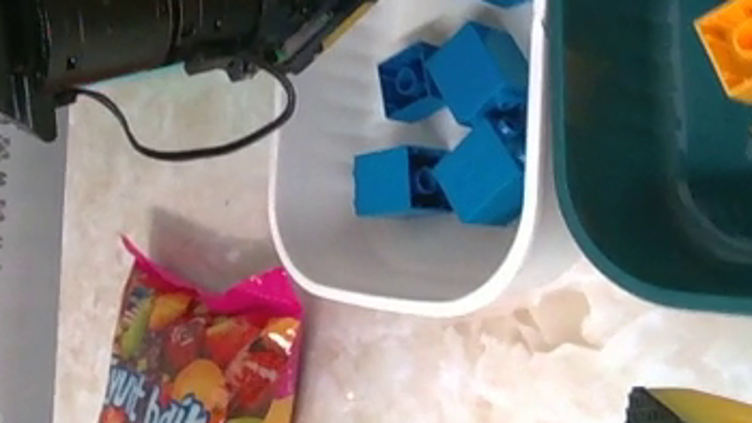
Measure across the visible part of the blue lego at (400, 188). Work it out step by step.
Real size: about 3.3 cm
Edges: (399, 146), (401, 215)
Size in pixels = sqrt((401 - 399)^2 + (215 - 146)^2) = 69 px
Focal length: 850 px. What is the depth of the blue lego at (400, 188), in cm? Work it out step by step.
Depth = focal length * real size / size in pixels = 850 * 3.3 / 69 = 40.7 cm
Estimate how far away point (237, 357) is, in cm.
47.0
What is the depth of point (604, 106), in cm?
33.5
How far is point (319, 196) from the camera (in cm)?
44.7
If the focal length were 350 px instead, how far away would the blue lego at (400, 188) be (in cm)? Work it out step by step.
Depth = focal length * real size / size in pixels = 350 * 3.3 / 69 = 16.7 cm
